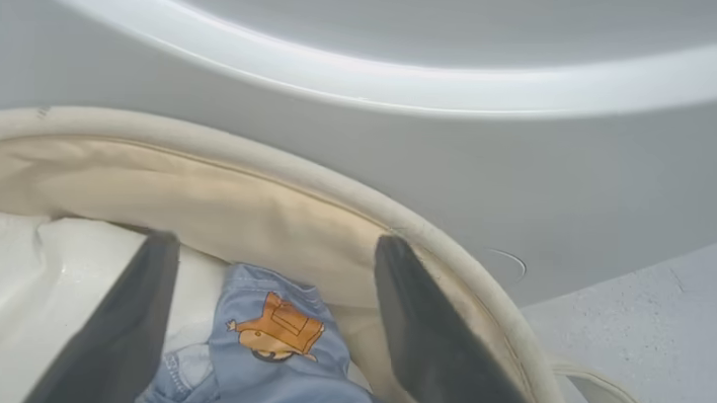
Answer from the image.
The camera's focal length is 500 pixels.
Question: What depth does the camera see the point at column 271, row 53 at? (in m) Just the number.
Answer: 0.193

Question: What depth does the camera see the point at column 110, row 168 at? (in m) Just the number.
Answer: 0.211

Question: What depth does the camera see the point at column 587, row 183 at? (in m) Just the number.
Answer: 0.255

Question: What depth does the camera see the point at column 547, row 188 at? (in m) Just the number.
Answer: 0.260

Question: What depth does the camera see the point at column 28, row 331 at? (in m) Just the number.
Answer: 0.240

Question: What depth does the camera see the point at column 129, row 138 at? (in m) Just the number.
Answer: 0.198

